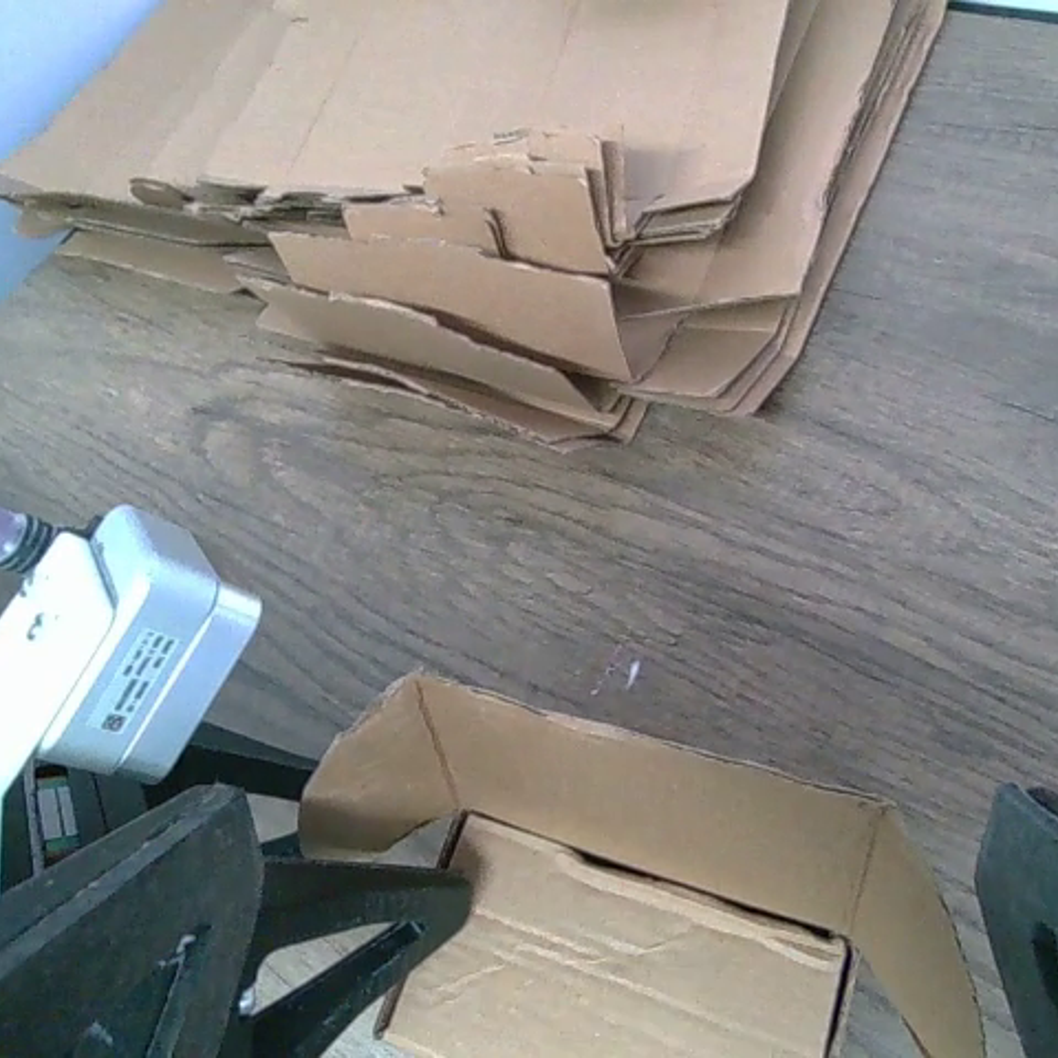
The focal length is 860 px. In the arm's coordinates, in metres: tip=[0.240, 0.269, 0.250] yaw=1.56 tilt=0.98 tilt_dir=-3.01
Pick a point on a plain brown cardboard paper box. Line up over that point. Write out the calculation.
Plain brown cardboard paper box: at (752, 838)
Where the gripper would land: (725, 941)
Offset right in the picture ~ 0.009 m
Offset up in the picture ~ 0.019 m
Picture right, in the arm's axes = (cos(yaw), sin(yaw)) = (cos(1.56), sin(1.56)) = (0.011, 1.000)
Picture up, in the arm's axes = (-sin(yaw), cos(yaw)) = (-1.000, 0.011)
Move = offset right * picture right + offset up * picture up = 0.009 * (0.011, 1.000) + 0.019 * (-1.000, 0.011) = (-0.019, 0.009) m
Goal = tip + move = (0.240, 0.269) + (-0.019, 0.009) = (0.221, 0.278) m
Length of the move = sqrt((-0.019)**2 + 0.009**2) = 0.021 m
Already lined up (within 0.02 m)? 0.021 >= 0.02, so no
